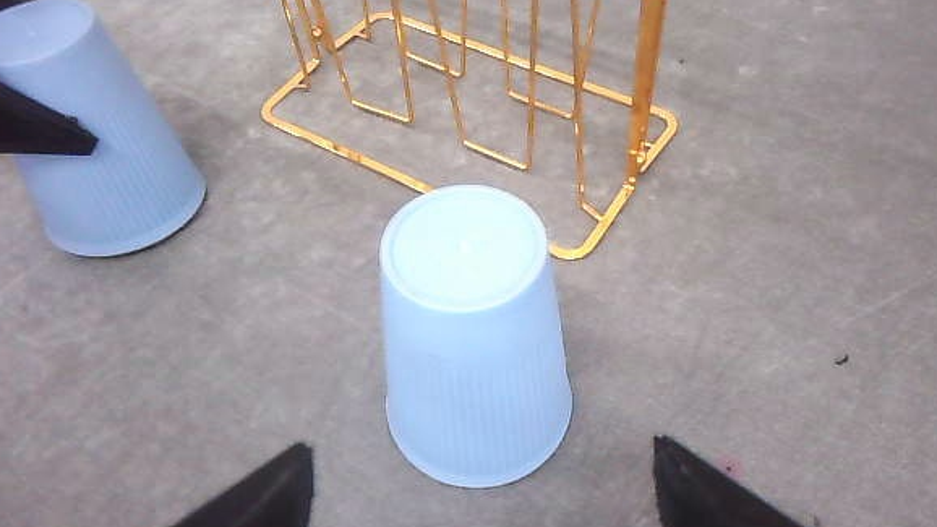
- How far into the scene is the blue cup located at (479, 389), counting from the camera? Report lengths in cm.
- Its depth is about 25.8 cm.
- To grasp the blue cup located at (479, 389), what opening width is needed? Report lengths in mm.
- 65 mm wide.
